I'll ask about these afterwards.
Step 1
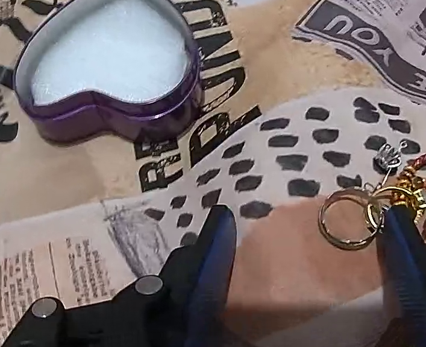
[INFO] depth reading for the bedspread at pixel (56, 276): 15.2 centimeters
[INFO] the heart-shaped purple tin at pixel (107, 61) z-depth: 18.3 centimeters
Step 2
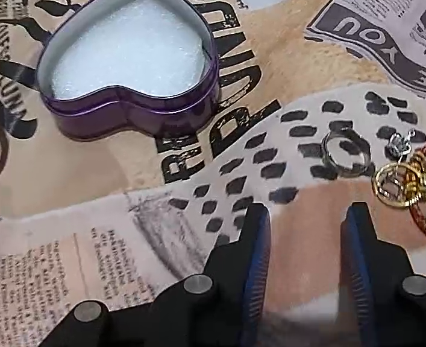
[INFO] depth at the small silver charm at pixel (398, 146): 15.0 centimeters
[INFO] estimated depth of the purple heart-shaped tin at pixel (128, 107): 18.4 centimeters
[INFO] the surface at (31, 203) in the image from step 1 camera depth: 17.4 centimeters
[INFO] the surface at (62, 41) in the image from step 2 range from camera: 19.6 centimeters
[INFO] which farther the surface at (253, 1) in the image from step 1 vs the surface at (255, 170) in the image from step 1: the surface at (253, 1) in the image from step 1
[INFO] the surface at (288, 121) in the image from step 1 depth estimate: 15.0 centimeters
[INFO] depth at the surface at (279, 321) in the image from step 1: 11.0 centimeters
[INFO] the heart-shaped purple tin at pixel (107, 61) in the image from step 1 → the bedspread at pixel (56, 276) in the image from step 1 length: 10.7 centimeters
